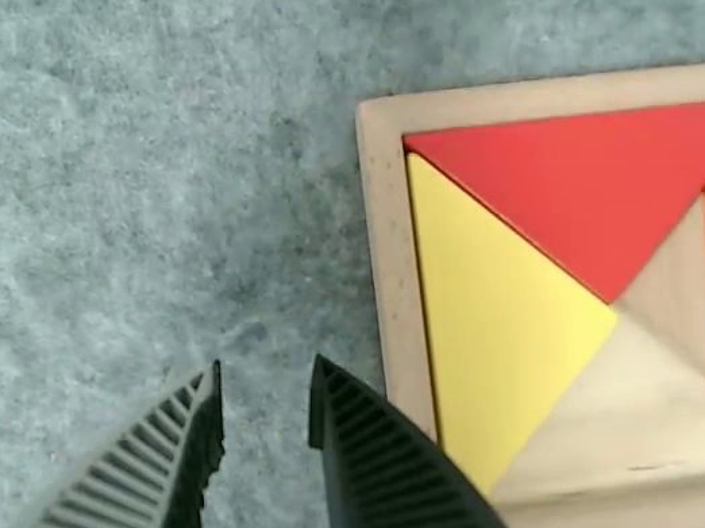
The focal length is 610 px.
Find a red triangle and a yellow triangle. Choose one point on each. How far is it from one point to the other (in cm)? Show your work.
Red triangle: at (594, 188), depth ≈ 15.7 cm
Yellow triangle: at (513, 326), depth ≈ 15.6 cm
Offset across the image ≈ 4.1 cm
Depth offset = 15.7 - 15.6 = 0.1 cm
Total distance = √(offset across the image² + depth offset²) = √(4.1² + 0.1²) = 4.1 cm
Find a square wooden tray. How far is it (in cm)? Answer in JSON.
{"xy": [621, 469], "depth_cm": 16.4}
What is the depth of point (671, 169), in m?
0.157
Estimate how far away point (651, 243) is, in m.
0.157
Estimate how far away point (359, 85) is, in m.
0.163
